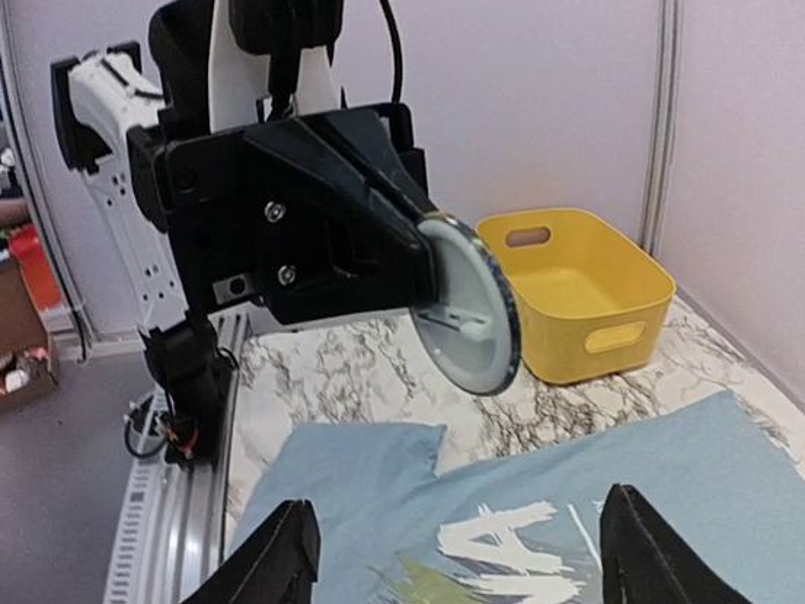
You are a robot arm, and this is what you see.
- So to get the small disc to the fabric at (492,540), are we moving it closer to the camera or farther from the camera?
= farther
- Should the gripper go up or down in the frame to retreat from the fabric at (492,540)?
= up
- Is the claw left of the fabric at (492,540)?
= yes
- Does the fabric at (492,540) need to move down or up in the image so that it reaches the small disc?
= up
